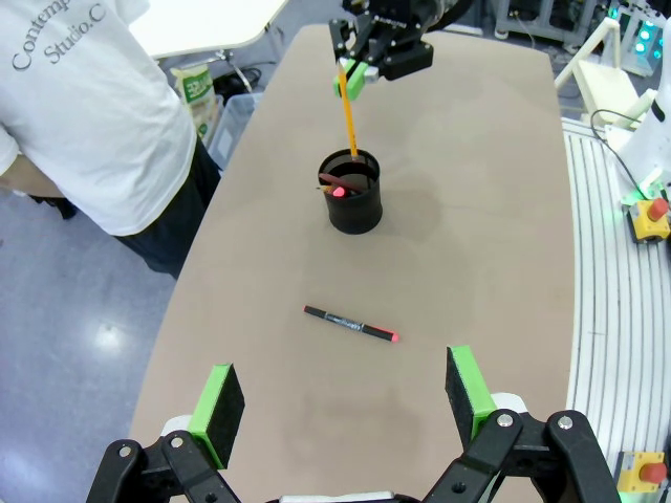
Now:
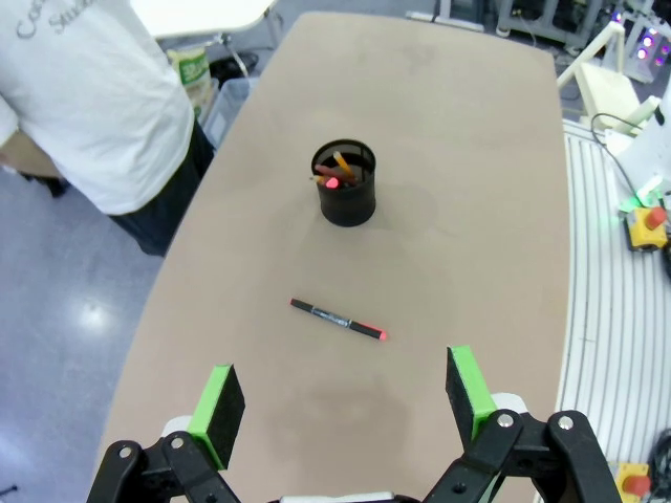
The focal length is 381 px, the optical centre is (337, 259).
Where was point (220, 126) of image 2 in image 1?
[227, 142]
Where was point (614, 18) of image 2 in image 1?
[610, 13]
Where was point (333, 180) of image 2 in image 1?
[340, 189]
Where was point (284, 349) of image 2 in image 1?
[299, 355]
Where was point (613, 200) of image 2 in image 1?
[616, 195]
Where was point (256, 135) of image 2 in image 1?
[263, 150]
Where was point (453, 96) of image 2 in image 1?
[452, 102]
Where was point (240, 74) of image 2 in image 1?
[244, 90]
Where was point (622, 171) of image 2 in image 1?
[623, 165]
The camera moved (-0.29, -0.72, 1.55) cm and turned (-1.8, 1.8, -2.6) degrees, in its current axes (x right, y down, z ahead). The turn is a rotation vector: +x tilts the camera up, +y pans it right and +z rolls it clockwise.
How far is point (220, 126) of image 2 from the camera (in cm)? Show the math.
Match in image 1: (227, 142)
Lens distortion: too large to triangulate
Depth: about 181.7 cm
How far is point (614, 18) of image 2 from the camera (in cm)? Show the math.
Match in image 1: (610, 13)
Lens distortion: too large to triangulate
Depth: about 167.3 cm
